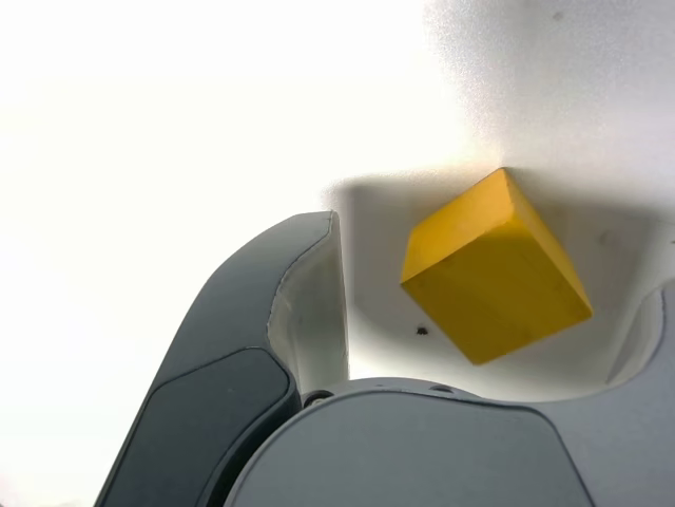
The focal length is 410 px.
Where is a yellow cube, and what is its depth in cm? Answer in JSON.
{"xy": [493, 268], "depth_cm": 11.6}
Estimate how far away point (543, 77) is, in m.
0.124
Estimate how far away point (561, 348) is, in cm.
17.0
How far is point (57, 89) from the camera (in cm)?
17.0
